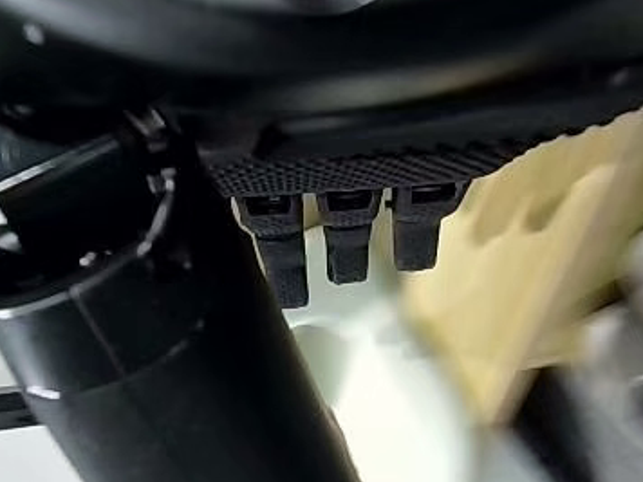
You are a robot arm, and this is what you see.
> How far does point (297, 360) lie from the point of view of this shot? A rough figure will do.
7 cm
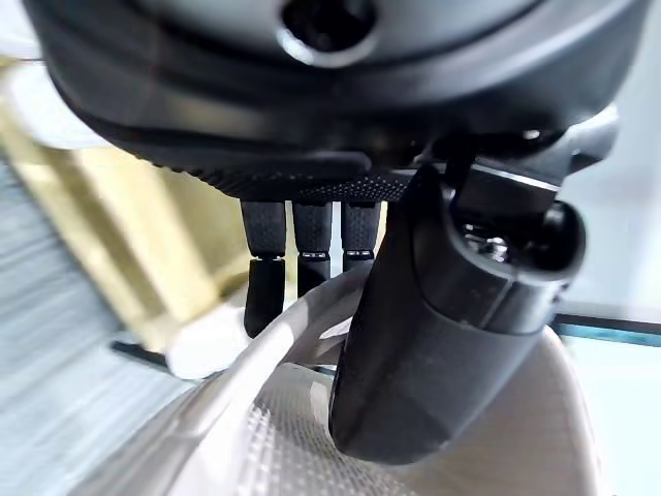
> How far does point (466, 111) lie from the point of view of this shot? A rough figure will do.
5 cm
